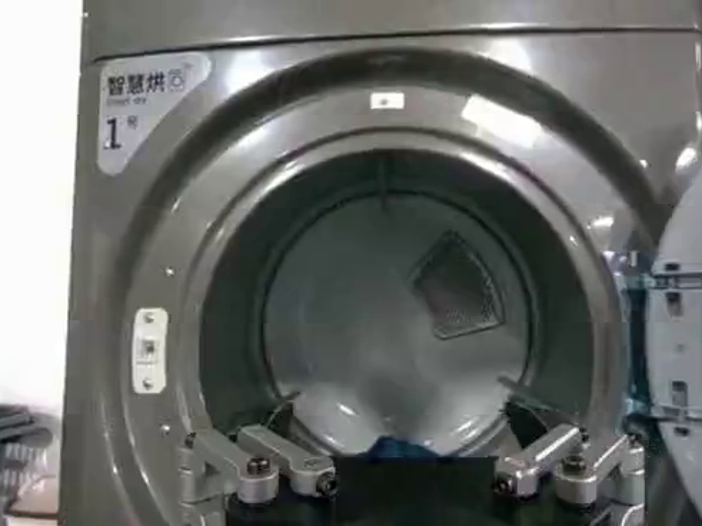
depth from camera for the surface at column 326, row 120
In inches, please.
The camera sees the surface at column 326, row 120 at a depth of 6.8 inches.
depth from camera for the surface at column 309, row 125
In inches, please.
The camera sees the surface at column 309, row 125 at a depth of 6.9 inches.
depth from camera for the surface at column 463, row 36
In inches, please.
The camera sees the surface at column 463, row 36 at a depth of 6.5 inches.
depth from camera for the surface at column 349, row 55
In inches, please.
The camera sees the surface at column 349, row 55 at a depth of 6.6 inches.
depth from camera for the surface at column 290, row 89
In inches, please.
The camera sees the surface at column 290, row 89 at a depth of 6.8 inches.
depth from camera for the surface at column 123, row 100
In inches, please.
The camera sees the surface at column 123, row 100 at a depth of 7.0 inches.
